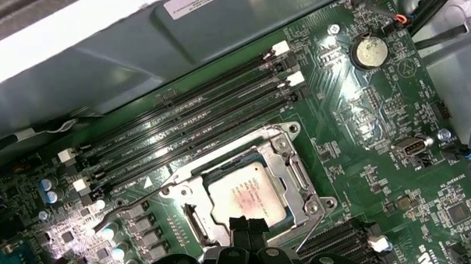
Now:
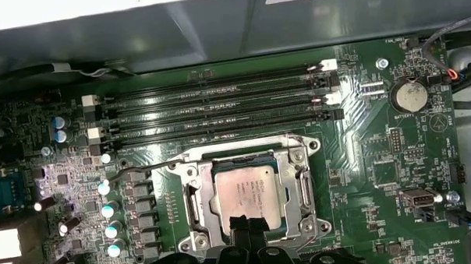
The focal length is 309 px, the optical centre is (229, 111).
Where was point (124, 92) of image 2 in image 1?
[98, 135]
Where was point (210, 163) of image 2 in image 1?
[199, 177]
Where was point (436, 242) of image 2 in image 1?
[442, 183]
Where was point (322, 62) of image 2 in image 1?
[273, 48]
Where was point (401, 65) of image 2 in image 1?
[353, 24]
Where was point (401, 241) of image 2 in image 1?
[408, 193]
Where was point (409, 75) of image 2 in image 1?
[363, 31]
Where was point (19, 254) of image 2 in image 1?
out of view
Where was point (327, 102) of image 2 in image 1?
[291, 83]
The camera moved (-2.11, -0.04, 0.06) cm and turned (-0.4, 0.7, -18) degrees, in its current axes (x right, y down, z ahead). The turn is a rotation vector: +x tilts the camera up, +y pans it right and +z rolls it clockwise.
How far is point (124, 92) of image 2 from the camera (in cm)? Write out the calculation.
Same point in image 1: (98, 135)
Lens distortion: small
With the camera's turn undone = (98, 135) rotated by (0.4, -0.7, 18) degrees = (93, 91)
Disparity in x = 93 - 124 = -31 px
Pixels from centre = 93 - 229 = -136 px
Depth = (focal length × move right - pixels from centre × move ahead) / disparity = (309 × (-2.11) - (-136) × 0.06) / (-31) = (-651.99 - (-8.16)) / (-31) = -643.83 / (-31) = 20.8 cm
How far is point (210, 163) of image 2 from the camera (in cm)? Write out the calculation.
Same point in image 1: (199, 177)
Lens distortion: small
With the camera's turn undone = (199, 177) rotated by (0.4, -0.7, 18) degrees = (177, 162)
Disparity in x = 177 - 210 = -33 px
Pixels from centre = 177 - 229 = -52 px
Depth = (focal length × move right - pixels from centre × move ahead) / disparity = (309 × (-2.11) - (-52) × 0.06) / (-33) = (-651.99 - (-3.12)) / (-33) = -648.87 / (-33) = 19.7 cm
